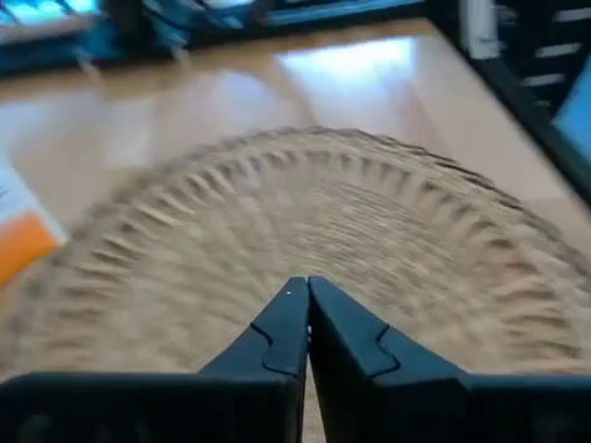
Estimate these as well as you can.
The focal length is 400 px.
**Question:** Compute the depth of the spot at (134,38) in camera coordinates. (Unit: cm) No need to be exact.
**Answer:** 45

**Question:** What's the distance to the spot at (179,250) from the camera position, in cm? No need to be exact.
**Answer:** 28

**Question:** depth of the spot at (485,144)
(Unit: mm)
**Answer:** 335

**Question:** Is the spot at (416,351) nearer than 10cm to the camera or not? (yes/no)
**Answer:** Yes.

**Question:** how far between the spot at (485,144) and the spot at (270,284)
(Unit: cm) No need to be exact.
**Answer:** 22

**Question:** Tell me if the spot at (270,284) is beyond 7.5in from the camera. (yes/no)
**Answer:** Yes.

